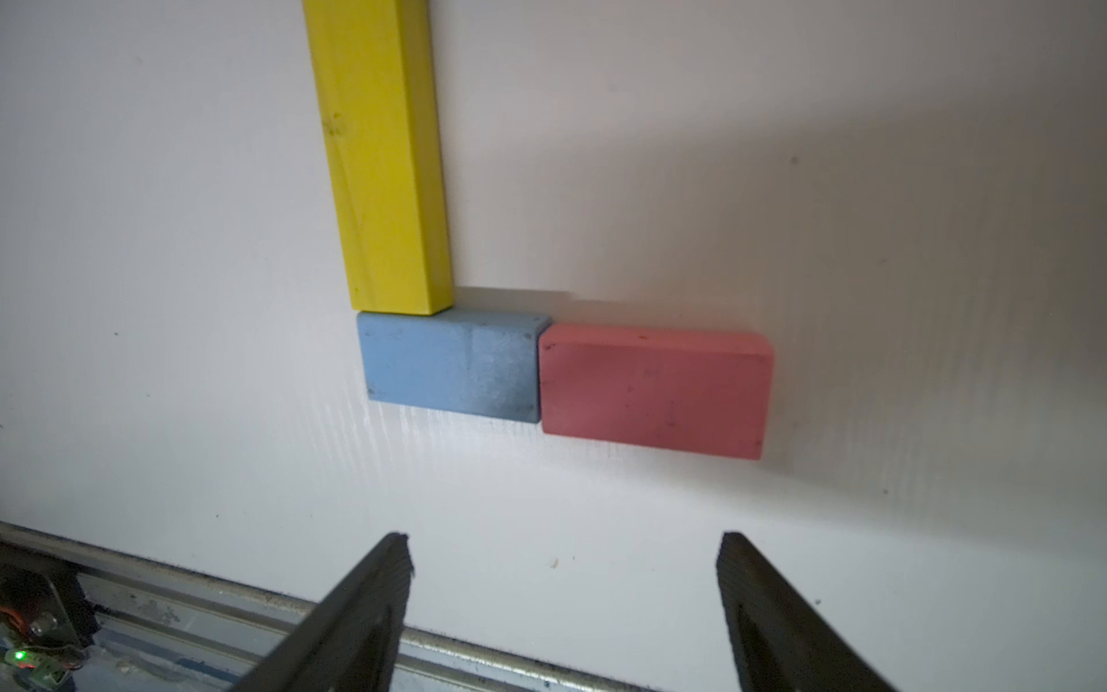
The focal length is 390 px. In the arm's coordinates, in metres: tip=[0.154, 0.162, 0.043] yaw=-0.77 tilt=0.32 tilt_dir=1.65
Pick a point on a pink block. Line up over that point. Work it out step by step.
Pink block: at (652, 389)
Going straight down, the gripper lands at: (586, 473)
Gap right in the image ≈ 0.020 m
Gap up in the image ≈ 0.036 m
Image right, in the arm's axes = (cos(yaw), sin(yaw)) = (cos(-0.77), sin(-0.77)) = (0.718, -0.696)
Image up, in the arm's axes = (-sin(yaw), cos(yaw)) = (0.696, 0.718)
Move = gap right * image right + gap up * image up = 0.020 * (0.718, -0.696) + 0.036 * (0.696, 0.718) = (0.039, 0.012) m
New position = tip + move = (0.154, 0.162) + (0.039, 0.012) = (0.193, 0.174) m
Length of the move = sqrt(0.039^2 + 0.012^2) = 0.041 m
Already lined up (within 0.02 m)? 0.041 >= 0.02, so no
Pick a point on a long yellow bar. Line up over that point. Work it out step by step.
Long yellow bar: at (384, 155)
Going straight down, the gripper lands at: (586, 473)
Gap right in the image ≈ -0.057 m
Gap up in the image ≈ 0.093 m
Image right, in the arm's axes = (cos(yaw), sin(yaw)) = (cos(-0.77), sin(-0.77)) = (0.718, -0.696)
Image up, in the arm's axes = (-sin(yaw), cos(yaw)) = (0.696, 0.718)
Move = gap right * image right + gap up * image up = -0.057 * (0.718, -0.696) + 0.093 * (0.696, 0.718) = (0.024, 0.106) m
New position = tip + move = (0.154, 0.162) + (0.024, 0.106) = (0.178, 0.268) m
Length of the move = sqrt(0.024^2 + 0.106^2) = 0.109 m
Already lined up (within 0.02 m)? 0.109 >= 0.02, so no
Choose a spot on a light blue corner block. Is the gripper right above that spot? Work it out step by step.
Light blue corner block: at (448, 372)
Going straight down, the gripper lands at: (586, 473)
Gap right in the image ≈ -0.042 m
Gap up in the image ≈ 0.035 m
Image right, in the arm's axes = (cos(yaw), sin(yaw)) = (cos(-0.77), sin(-0.77)) = (0.718, -0.696)
Image up, in the arm's axes = (-sin(yaw), cos(yaw)) = (0.696, 0.718)
Move = gap right * image right + gap up * image up = -0.042 * (0.718, -0.696) + 0.035 * (0.696, 0.718) = (-0.006, 0.054) m
New position = tip + move = (0.154, 0.162) + (-0.006, 0.054) = (0.148, 0.216) m
Length of the move = sqrt((-0.006)^2 + 0.054^2) = 0.054 m
Lined up (within 0.02 m)? 0.054 >= 0.02, so no
